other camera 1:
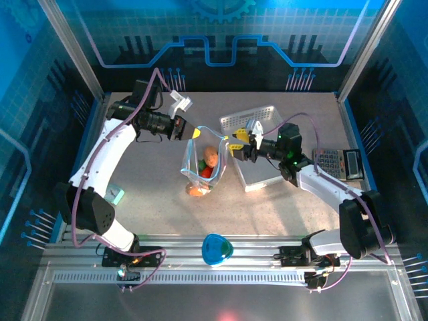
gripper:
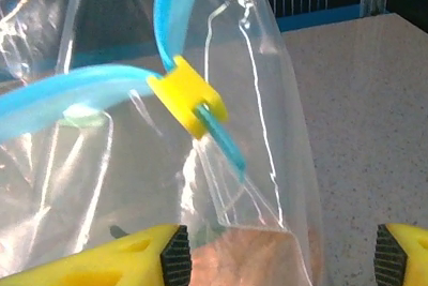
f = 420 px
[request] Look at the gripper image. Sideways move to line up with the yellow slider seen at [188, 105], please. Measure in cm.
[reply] About 1.8 centimeters left.
